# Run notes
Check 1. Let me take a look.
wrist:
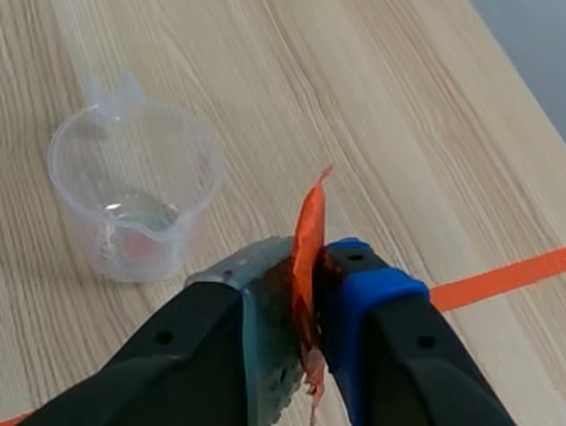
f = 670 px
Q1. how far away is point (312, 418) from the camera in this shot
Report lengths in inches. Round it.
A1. 16

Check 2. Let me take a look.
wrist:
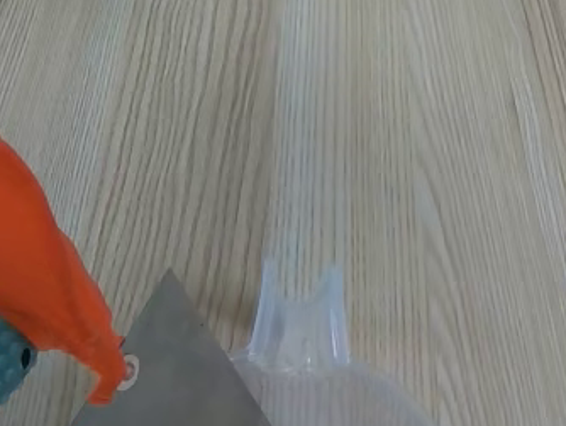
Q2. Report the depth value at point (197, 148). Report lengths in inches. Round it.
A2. 13

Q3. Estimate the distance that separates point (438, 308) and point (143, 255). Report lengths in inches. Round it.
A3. 5

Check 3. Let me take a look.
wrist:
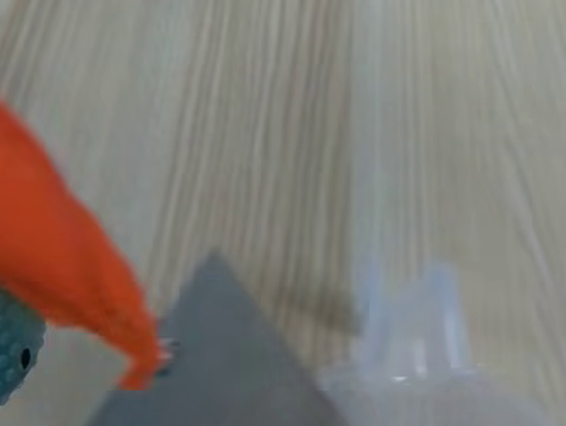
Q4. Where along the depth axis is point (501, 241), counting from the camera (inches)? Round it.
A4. 11

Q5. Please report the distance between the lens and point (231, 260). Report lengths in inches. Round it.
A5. 11

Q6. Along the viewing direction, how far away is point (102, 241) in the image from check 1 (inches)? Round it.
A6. 16

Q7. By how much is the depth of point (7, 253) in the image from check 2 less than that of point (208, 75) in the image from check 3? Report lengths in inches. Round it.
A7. 9

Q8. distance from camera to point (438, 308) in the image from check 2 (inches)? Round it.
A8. 12

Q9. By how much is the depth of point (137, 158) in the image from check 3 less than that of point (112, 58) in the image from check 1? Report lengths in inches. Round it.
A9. 9

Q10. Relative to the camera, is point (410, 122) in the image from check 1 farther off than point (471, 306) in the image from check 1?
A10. Yep

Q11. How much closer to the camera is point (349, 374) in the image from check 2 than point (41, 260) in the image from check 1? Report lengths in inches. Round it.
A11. 10

